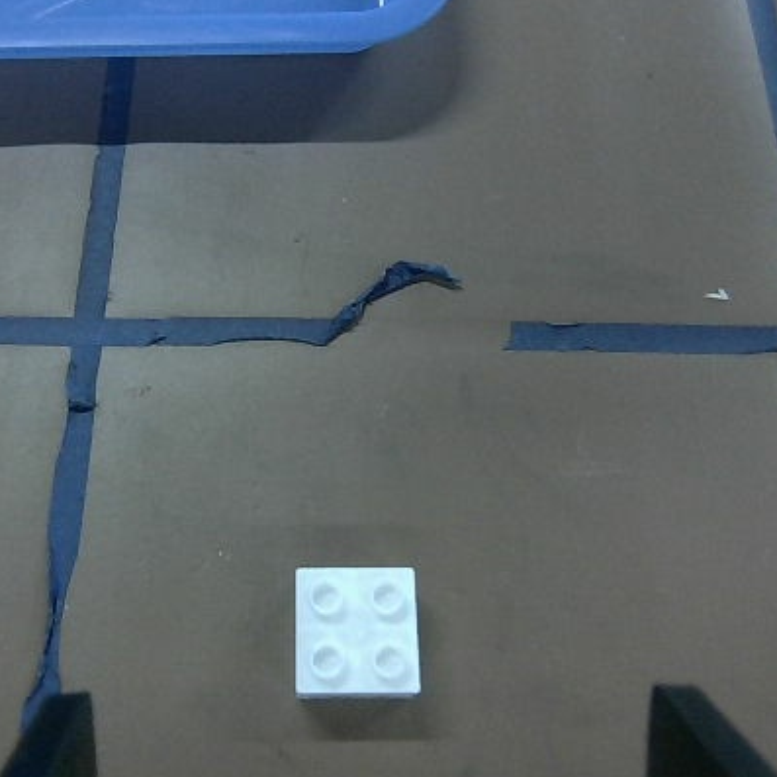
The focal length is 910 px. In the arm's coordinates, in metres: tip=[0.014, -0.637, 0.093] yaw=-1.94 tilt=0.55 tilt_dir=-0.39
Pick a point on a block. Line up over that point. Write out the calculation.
Block: at (355, 613)
Spot straight below the gripper: (344, 745)
Offset right in the image ≈ 0.002 m
Offset up in the image ≈ 0.031 m
Image right, in the arm's axes = (cos(yaw), sin(yaw)) = (cos(-1.94), sin(-1.94)) = (-0.361, -0.933)
Image up, in the arm's axes = (-sin(yaw), cos(yaw)) = (0.933, -0.361)
Move = offset right · image right + offset up · image up = 0.002 · (-0.361, -0.933) + 0.031 · (0.933, -0.361) = (0.028, -0.013) m
Target = tip + move = (0.014, -0.637) + (0.028, -0.013) = (0.042, -0.650) m
Length of the move = √(0.028² + (-0.013)²) = 0.031 m
Lined up before moving (within 0.02 m)? 0.031 ≥ 0.02, so no
